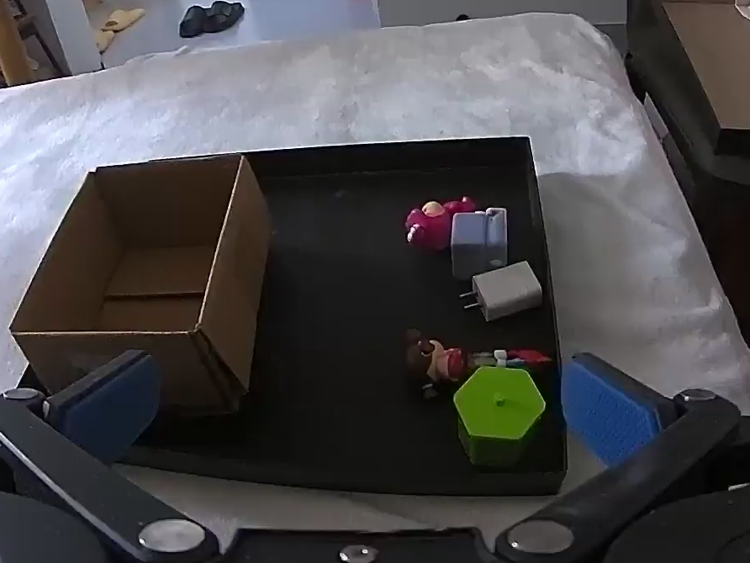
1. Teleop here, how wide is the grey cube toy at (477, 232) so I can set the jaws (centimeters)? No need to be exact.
Looks like 4 cm.
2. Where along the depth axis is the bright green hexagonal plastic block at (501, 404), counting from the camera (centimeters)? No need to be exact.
It's 33 cm away.
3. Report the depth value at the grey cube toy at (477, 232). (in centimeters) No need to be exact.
That's 45 cm.
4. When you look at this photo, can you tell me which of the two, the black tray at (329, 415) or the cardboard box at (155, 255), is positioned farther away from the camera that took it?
The cardboard box is further.
